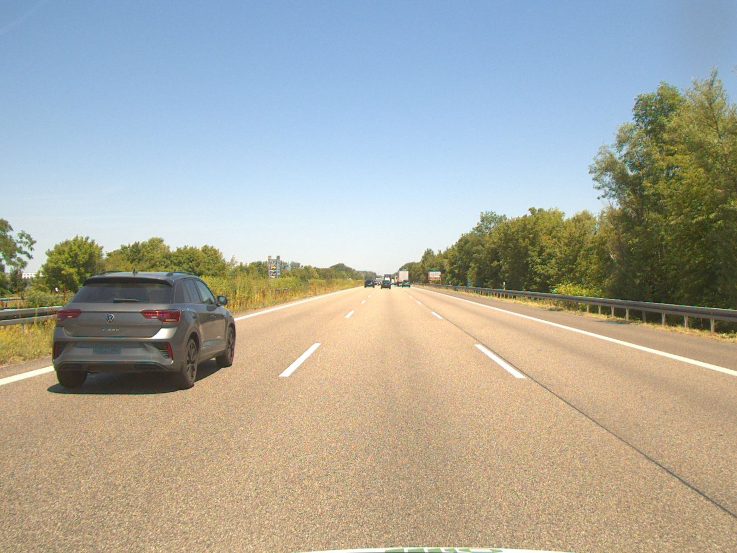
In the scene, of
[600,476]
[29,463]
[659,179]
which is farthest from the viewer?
[659,179]

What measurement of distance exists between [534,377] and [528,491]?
6513 millimetres

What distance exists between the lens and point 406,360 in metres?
14.2

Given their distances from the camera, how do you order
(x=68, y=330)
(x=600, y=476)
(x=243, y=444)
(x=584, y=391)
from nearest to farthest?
(x=600, y=476)
(x=243, y=444)
(x=68, y=330)
(x=584, y=391)

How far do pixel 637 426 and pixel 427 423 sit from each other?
2239mm

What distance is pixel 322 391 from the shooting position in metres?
10.3

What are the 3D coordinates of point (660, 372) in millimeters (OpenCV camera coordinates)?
(5032, 1570, 12586)

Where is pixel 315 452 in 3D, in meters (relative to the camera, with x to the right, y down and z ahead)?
(-0.47, 1.49, 6.65)

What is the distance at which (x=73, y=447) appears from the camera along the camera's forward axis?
7042mm

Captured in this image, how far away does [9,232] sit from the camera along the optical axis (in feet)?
205

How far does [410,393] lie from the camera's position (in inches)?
399

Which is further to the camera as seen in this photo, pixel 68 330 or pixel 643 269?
pixel 643 269

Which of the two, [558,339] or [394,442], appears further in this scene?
[558,339]

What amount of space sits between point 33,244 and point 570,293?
44.4 metres

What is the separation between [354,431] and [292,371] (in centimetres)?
505

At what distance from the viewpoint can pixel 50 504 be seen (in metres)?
5.22

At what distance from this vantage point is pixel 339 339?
19226 mm

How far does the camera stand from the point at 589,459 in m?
6.39

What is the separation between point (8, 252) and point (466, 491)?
204 feet

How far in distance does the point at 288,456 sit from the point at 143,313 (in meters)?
2.96

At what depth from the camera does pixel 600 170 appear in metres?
36.2

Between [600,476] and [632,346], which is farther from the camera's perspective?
[632,346]

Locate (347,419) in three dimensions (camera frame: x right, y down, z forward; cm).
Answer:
(-23, 152, 832)
